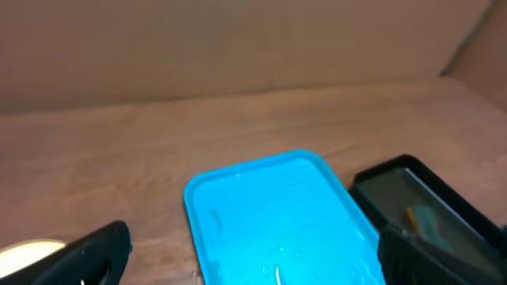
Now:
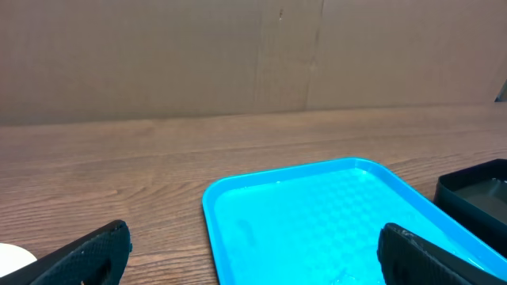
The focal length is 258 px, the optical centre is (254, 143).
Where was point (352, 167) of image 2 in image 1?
[300, 158]
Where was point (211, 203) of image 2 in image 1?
[190, 197]
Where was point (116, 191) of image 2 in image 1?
[115, 186]
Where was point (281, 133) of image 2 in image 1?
[247, 119]
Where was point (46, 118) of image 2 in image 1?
[32, 105]
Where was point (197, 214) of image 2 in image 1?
[180, 206]
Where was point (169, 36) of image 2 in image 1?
[142, 33]
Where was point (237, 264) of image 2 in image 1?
[209, 243]
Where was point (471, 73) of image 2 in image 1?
[422, 54]
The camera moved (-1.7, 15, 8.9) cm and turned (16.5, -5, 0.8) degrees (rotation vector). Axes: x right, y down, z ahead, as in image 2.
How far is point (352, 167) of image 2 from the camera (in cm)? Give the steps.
Same point in image 1: (300, 158)
Lens distortion: small
Without the rotation = (300, 158) rotated by (-16.5, 5, -0.8) degrees = (328, 236)
Parallax in y = 236 - 167 = 69 px
Pixels from centre = 236 - 143 = 93 px
Depth = (focal length * move down - pixels from centre * move ahead) / parallax = (258 * 15 - 93 * 8.9) / 69 = (3870 - 827.7) / 69 = 3042.3 / 69 = 44.1 cm
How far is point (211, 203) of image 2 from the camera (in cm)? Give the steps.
Same point in image 1: (190, 197)
Lens distortion: small
Without the rotation = (190, 197) rotated by (-16.5, 5, -0.8) degrees = (209, 281)
Parallax in y = 281 - 203 = 78 px
Pixels from centre = 281 - 143 = 138 px
Depth = (focal length * move down - pixels from centre * move ahead) / parallax = (258 * 15 - 138 * 8.9) / 78 = (3870 - 1228.2) / 78 = 2641.8 / 78 = 33.9 cm
